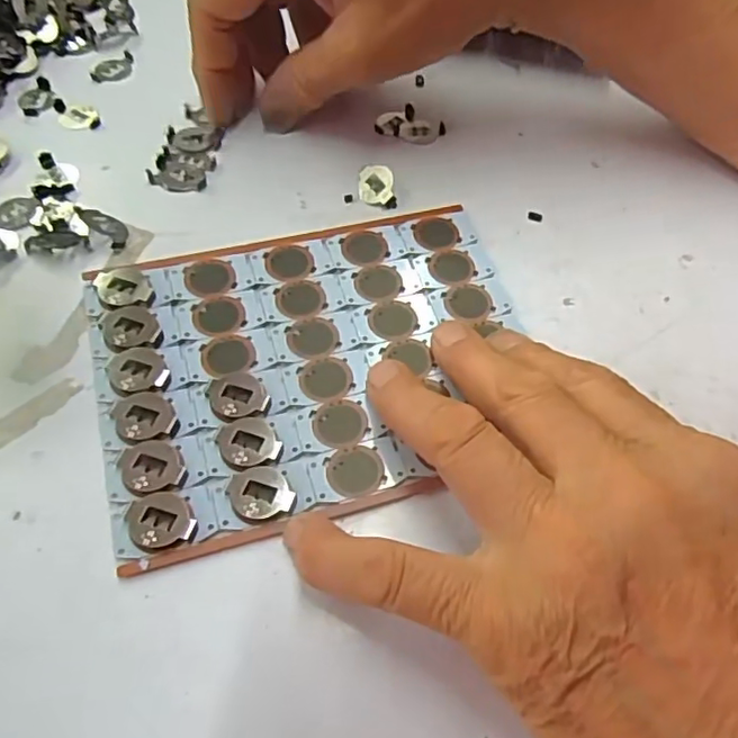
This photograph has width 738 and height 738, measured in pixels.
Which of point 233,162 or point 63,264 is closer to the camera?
point 63,264

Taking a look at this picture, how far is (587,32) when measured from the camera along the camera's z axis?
247 mm

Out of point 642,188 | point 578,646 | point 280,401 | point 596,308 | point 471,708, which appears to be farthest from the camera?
point 642,188

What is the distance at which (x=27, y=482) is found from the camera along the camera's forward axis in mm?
204

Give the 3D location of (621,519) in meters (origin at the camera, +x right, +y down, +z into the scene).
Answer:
(0.058, 0.034, 0.140)

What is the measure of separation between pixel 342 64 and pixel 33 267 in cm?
14.0

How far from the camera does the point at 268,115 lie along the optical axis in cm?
29.2

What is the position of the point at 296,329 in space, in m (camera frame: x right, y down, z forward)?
(-0.026, -0.014, 0.234)

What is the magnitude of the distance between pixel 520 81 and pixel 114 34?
0.660 ft

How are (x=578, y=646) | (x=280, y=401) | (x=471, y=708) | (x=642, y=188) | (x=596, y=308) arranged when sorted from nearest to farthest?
(x=578, y=646), (x=471, y=708), (x=280, y=401), (x=596, y=308), (x=642, y=188)

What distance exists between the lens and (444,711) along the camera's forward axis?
0.167 meters

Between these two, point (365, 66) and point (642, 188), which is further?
point (642, 188)

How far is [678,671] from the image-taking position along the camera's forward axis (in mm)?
126

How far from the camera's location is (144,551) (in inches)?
7.35

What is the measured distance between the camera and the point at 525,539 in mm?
148

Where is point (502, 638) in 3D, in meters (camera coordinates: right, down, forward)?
(0.031, 0.062, 0.142)

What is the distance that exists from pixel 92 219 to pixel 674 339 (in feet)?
0.757

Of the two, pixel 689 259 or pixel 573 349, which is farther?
pixel 689 259

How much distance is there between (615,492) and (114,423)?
0.506 ft

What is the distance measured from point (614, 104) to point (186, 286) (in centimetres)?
22.4

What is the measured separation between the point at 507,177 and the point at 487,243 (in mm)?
43

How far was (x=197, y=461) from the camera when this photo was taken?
0.204m

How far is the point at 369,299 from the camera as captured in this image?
0.242 metres
